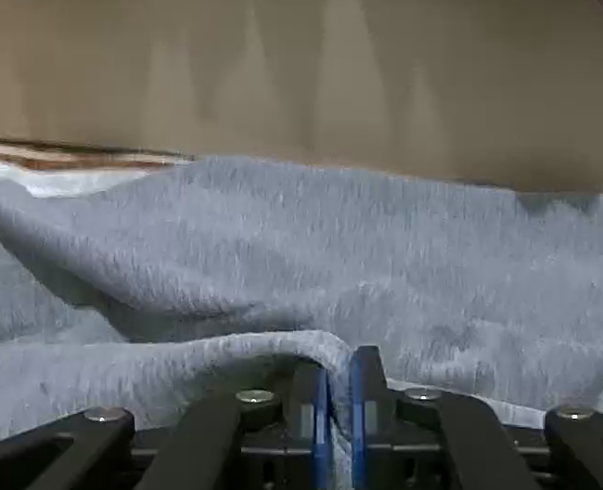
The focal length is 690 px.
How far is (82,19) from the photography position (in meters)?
0.519

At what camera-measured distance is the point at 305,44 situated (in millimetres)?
501

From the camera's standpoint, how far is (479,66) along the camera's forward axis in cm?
48.6

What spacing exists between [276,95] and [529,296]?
247 millimetres

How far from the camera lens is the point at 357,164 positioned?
54.7 centimetres

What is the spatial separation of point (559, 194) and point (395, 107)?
0.145 m

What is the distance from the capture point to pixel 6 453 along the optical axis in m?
0.085

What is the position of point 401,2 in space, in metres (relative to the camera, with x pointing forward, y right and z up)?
(0.470, 0.071, 0.173)

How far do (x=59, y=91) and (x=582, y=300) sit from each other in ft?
1.456

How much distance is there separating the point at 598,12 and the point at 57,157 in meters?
0.451

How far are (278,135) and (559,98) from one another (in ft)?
0.727

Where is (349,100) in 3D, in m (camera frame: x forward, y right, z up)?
(0.520, 0.036, 0.110)

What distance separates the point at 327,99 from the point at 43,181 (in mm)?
239

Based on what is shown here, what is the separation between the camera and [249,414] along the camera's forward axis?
0.345ft

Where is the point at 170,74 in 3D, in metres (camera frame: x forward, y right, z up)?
(0.533, -0.105, 0.135)

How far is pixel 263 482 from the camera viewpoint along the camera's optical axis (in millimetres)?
99

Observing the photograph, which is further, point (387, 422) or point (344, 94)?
point (344, 94)

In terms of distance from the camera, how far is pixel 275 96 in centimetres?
52.9

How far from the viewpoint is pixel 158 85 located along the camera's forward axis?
54.0 centimetres
